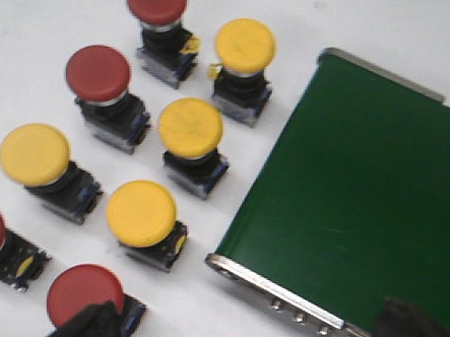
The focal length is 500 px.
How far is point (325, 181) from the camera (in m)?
0.287
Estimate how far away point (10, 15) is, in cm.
39.6
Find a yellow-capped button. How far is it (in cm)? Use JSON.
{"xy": [35, 152], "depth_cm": 27.7}
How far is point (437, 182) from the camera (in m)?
0.290
